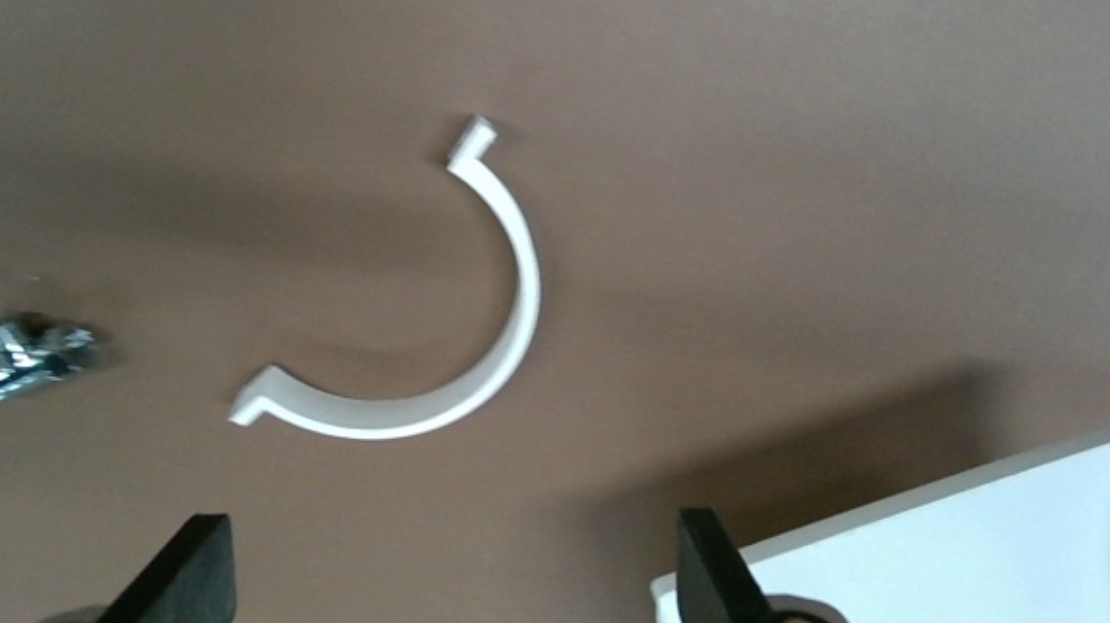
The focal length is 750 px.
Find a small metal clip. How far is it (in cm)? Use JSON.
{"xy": [26, 361], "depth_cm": 35.3}
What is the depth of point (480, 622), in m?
0.452
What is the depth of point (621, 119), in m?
0.351
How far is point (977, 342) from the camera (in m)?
0.410
